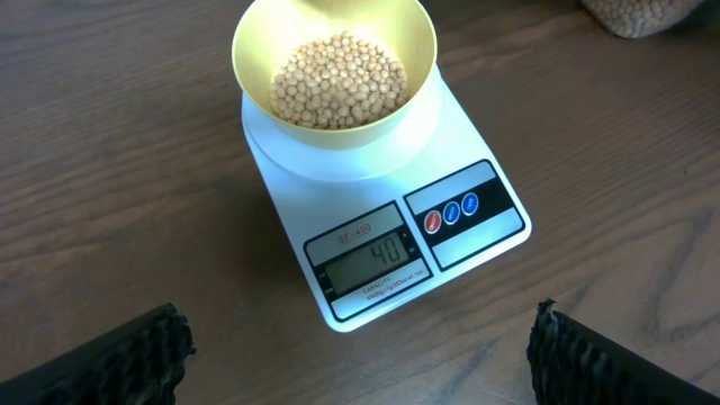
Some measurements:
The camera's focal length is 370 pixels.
Let's figure out how wide the display is. Give it in centimetres. Tell me briefly.
=> I'd say 1.9 centimeters.
What would the display measure tip to tip? Give it in centimetres. Tell me briefly.
=> About 5.2 centimeters.
How far would I have to move to get from the pale-yellow bowl at (281, 24) to the display at (380, 254) in a straight line? Give it in centimetres. Tell me briefly.
=> Straight line: 16.3 centimeters.
